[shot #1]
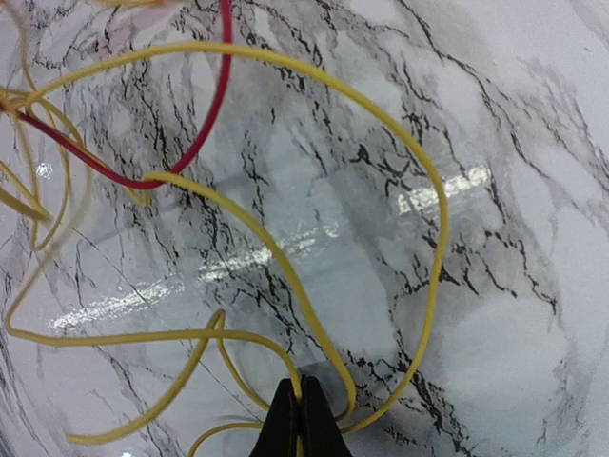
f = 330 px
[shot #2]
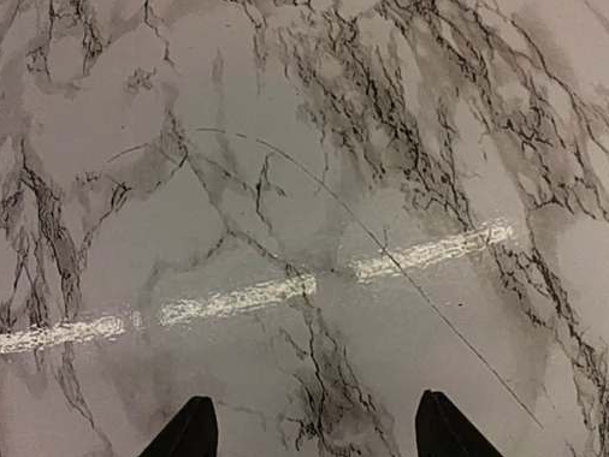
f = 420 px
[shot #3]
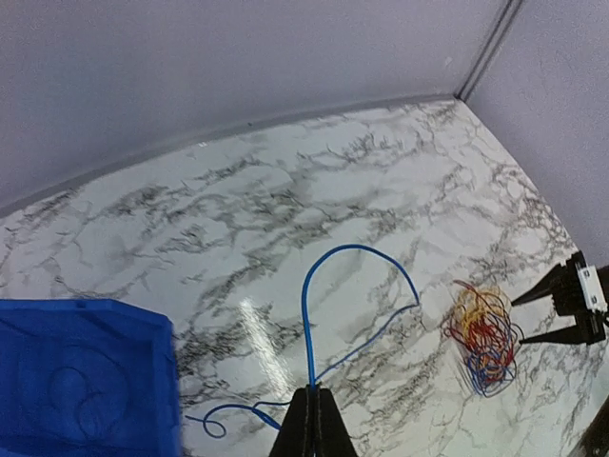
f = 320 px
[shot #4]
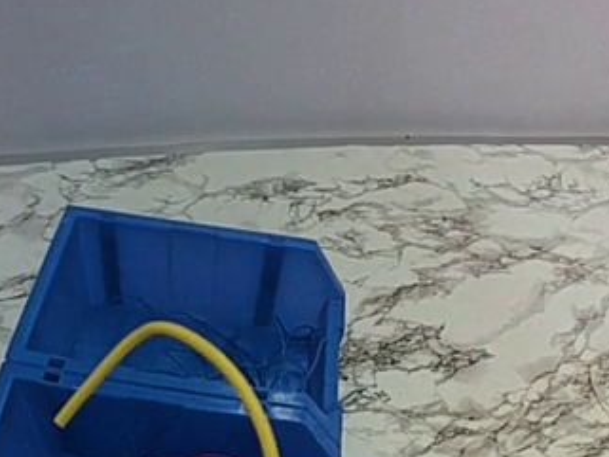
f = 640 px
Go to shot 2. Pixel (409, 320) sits 16.7cm from the camera.
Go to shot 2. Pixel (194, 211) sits 18.0cm from the camera.
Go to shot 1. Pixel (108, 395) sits 11.4cm from the camera.
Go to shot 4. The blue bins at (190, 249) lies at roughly 50.8cm from the camera.
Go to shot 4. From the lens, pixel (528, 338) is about 61.5cm away.
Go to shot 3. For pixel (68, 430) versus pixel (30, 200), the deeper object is pixel (30, 200).
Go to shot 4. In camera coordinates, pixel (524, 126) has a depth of 88.4cm.
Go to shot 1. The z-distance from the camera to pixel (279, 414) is 7.1cm.
